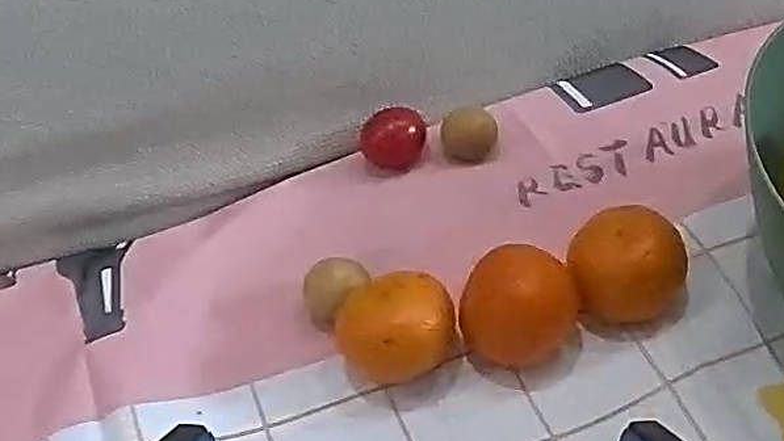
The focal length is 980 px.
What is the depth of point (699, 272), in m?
0.401
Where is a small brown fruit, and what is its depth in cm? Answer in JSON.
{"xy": [472, 130], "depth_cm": 45.9}
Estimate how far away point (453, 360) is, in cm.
38.8
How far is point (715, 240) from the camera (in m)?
0.410
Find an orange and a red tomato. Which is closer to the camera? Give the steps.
Orange: at (624, 253), depth ≈ 37.4 cm
Red tomato: at (392, 142), depth ≈ 46.2 cm
Comparison: 37.4 < 46.2
Closer: orange
